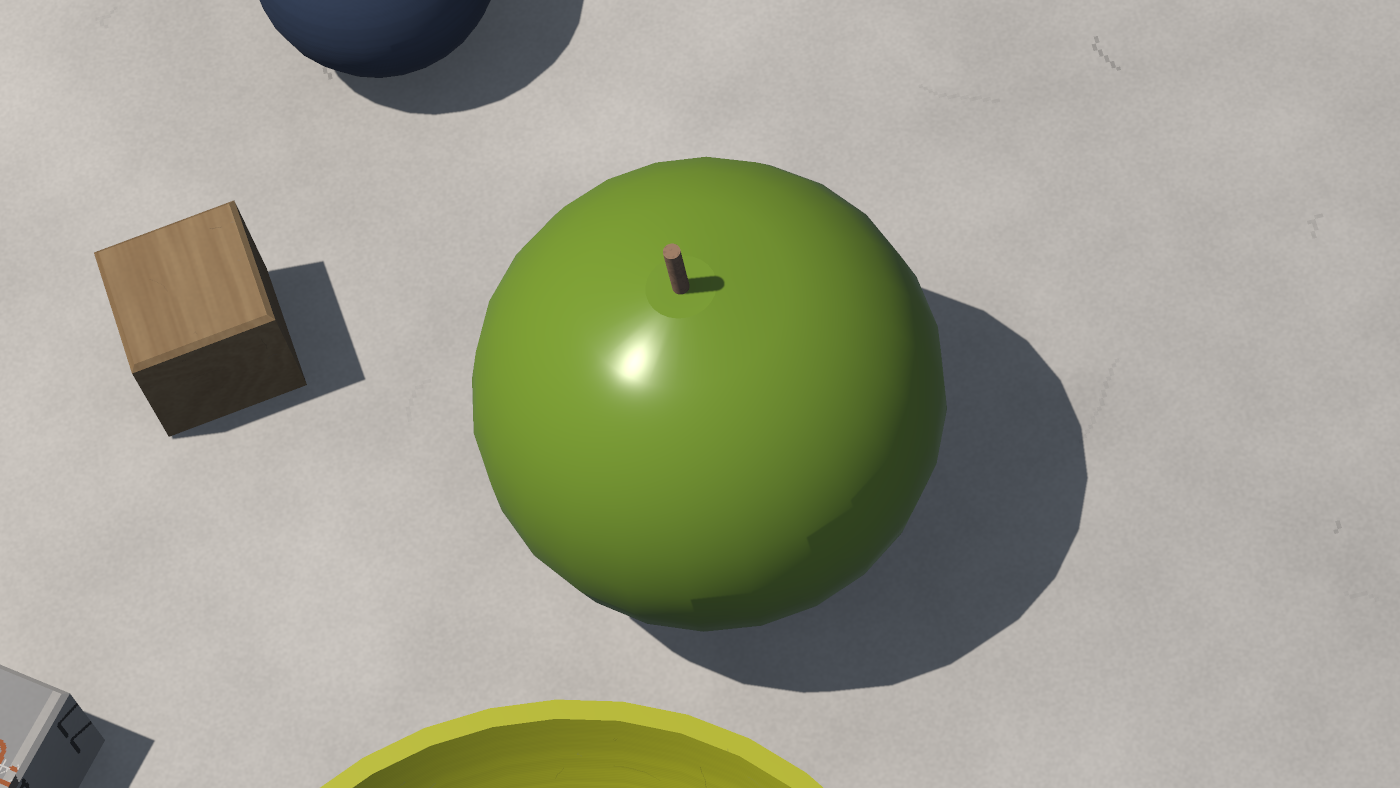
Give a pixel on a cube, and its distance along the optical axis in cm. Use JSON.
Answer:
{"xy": [199, 319], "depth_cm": 53.7}

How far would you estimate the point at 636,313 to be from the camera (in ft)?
1.58

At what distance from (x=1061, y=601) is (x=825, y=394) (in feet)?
0.22

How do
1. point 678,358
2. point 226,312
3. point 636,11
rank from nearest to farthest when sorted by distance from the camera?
point 678,358 → point 226,312 → point 636,11

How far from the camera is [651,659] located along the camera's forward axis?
52.7cm

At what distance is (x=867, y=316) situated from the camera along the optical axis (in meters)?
0.48

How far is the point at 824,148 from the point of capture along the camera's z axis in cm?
56.6

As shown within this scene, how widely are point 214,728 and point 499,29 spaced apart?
0.14m

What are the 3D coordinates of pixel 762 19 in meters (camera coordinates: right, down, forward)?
(0.011, -0.064, 0.580)

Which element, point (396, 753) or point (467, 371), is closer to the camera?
point (396, 753)

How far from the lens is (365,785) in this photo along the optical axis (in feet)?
1.60

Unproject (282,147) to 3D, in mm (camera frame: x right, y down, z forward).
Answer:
(-72, -42, 580)

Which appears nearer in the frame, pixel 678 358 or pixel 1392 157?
pixel 678 358

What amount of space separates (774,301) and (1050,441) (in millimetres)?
75

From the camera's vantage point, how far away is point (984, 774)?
511 mm

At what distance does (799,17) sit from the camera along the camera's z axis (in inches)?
22.79

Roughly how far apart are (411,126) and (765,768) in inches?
5.99

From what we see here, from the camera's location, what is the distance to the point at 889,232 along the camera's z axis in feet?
1.83
